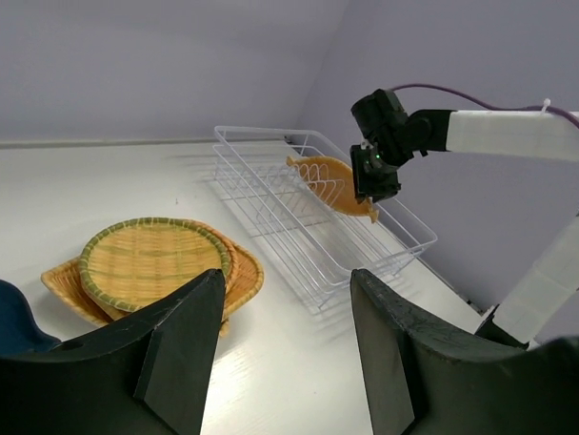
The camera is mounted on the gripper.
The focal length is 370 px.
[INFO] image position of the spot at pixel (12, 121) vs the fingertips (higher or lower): higher
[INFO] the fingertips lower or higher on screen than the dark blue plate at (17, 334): higher
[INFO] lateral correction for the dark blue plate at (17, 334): left
